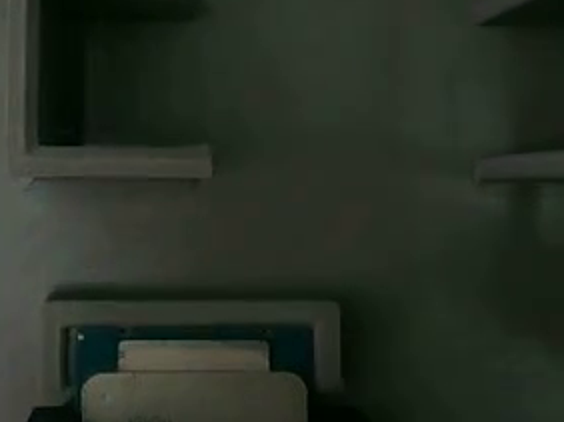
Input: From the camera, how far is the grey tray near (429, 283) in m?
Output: Looks like 0.175 m.
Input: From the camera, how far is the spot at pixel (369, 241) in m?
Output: Looks like 0.172 m.
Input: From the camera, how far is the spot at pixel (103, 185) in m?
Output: Looks like 0.161 m.
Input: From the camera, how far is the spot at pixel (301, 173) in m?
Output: Looks like 0.168 m.
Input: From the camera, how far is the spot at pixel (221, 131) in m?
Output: Looks like 0.165 m.
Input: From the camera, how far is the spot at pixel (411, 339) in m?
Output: Looks like 0.175 m.
